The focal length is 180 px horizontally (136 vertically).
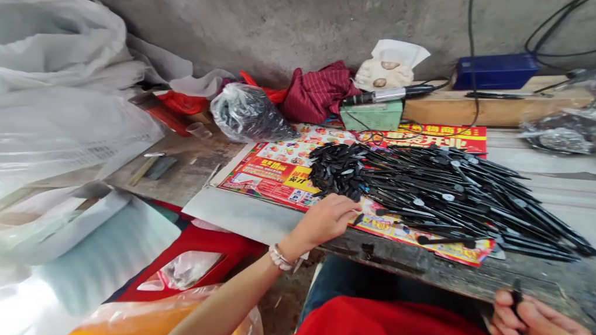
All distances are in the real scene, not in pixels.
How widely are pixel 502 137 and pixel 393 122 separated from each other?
0.255 m

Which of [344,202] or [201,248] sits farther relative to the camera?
[201,248]

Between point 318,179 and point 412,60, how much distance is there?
0.475m

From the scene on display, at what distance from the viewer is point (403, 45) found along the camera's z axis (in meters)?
0.395

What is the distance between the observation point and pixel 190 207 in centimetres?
52.1

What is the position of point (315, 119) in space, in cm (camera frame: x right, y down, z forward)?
(5.3, -19.0, 52.6)

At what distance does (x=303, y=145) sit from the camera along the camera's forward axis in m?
0.554

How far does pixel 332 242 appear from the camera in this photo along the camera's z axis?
0.346 metres

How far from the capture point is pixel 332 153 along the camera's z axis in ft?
1.535

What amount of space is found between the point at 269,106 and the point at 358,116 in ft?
0.806

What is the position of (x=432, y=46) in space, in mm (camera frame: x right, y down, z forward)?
(335, -400, 384)

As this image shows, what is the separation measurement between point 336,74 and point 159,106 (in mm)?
613

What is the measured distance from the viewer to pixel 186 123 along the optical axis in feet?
2.457

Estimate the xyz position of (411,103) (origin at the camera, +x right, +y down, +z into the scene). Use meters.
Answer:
(0.301, -0.223, 0.436)

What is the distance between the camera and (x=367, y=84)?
1.556 feet

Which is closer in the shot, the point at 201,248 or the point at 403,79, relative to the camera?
the point at 403,79

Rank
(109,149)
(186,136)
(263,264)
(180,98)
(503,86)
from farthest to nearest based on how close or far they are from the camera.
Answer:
1. (109,149)
2. (186,136)
3. (180,98)
4. (503,86)
5. (263,264)

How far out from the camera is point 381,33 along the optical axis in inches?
15.70

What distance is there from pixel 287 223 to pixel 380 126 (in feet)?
1.345

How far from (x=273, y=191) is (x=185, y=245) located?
0.476m

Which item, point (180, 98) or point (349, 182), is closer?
point (349, 182)

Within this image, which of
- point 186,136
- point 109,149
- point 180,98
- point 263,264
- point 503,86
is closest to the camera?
point 263,264

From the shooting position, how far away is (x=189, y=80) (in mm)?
696
